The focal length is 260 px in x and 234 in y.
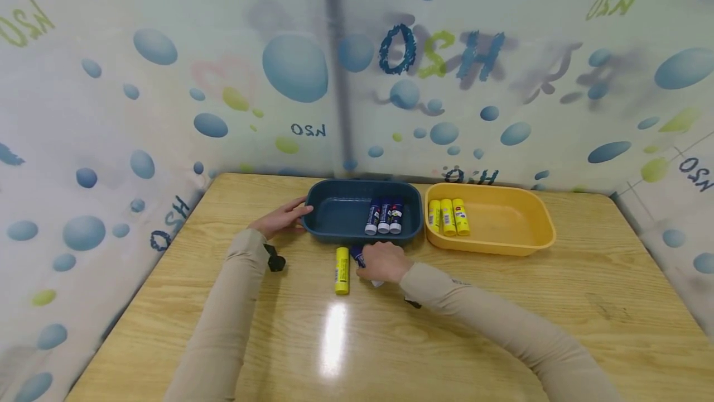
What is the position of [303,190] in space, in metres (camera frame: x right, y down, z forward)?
(-0.151, -0.029, 0.680)

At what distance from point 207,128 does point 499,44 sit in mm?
598

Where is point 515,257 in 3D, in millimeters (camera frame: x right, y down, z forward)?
(309, 128, 534)

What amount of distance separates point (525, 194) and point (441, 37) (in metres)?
0.415

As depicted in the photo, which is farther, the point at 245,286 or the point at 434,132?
the point at 434,132

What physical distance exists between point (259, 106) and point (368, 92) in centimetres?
22.7

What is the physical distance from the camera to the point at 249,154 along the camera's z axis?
0.664m

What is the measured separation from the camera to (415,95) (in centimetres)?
51.7

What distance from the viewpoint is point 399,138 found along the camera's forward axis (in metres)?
0.600

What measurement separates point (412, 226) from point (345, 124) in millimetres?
283

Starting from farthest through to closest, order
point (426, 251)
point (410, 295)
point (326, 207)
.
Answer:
1. point (326, 207)
2. point (426, 251)
3. point (410, 295)

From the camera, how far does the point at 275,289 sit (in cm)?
50.3

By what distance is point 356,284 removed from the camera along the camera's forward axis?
50.6 cm

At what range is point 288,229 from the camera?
0.585m

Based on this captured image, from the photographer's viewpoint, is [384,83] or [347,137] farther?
[347,137]

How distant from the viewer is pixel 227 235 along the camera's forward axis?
594mm

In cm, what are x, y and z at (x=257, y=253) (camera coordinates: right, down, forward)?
(-17.4, 9.7, 43.9)

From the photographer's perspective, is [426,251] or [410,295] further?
[426,251]

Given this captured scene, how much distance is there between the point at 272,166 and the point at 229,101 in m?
0.199

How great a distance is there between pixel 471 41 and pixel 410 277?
0.421 metres

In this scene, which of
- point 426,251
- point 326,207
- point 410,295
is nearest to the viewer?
point 410,295

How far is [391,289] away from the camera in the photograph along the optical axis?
19.53 inches

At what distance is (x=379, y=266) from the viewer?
421 mm
